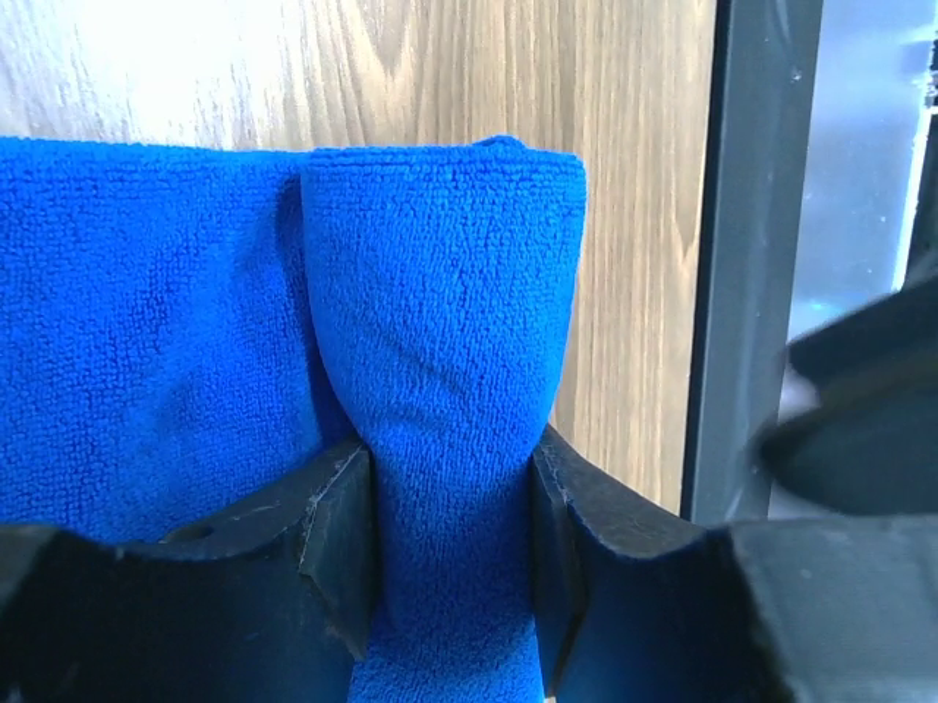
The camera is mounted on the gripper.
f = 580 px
Looking through the camera, the blue cloth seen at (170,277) is about 4.1 inches away.
The side-to-side move that centers the gripper on the blue cloth is 1.9 inches to the left.
